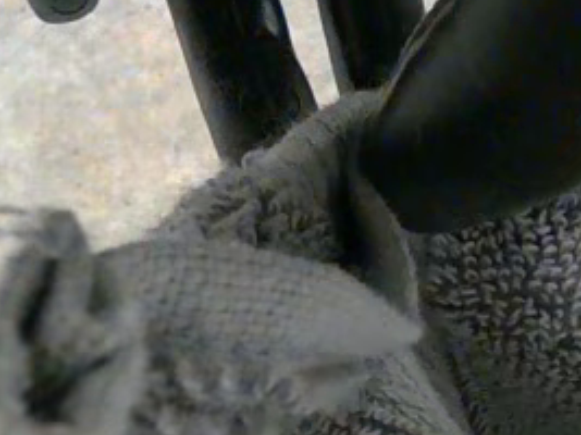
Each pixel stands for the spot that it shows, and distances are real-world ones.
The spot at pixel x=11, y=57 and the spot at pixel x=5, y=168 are eight centimetres apart.
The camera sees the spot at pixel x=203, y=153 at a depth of sixty-four centimetres.
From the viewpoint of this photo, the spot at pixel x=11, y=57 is sixty-two centimetres away.
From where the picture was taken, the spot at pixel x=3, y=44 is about sixty-two centimetres away.
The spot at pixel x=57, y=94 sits sixty-three centimetres from the camera.
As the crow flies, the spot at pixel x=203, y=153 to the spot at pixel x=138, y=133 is five centimetres.
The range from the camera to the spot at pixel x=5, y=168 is sixty-three centimetres.
